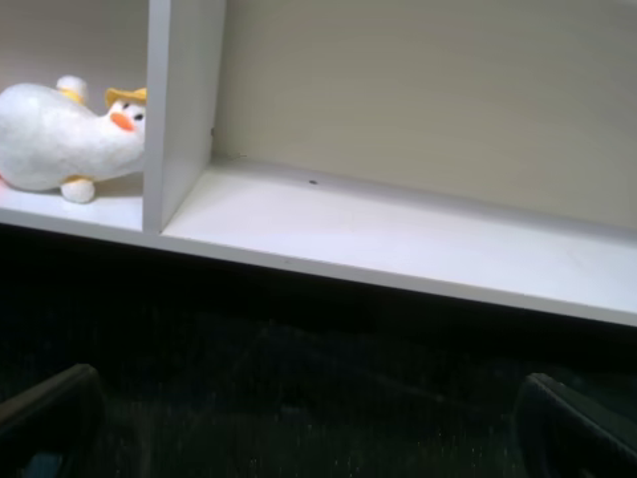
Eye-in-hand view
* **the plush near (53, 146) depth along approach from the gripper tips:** 21.7 centimeters.
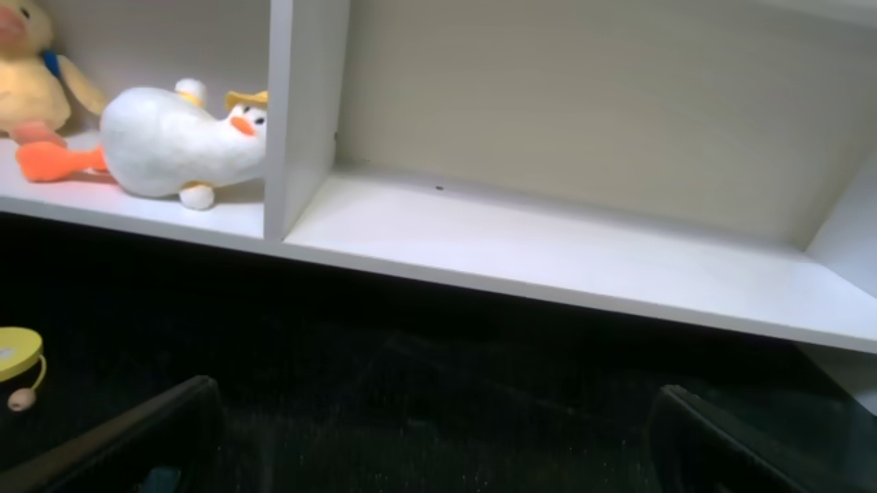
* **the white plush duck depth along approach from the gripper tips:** 21.7 centimeters.
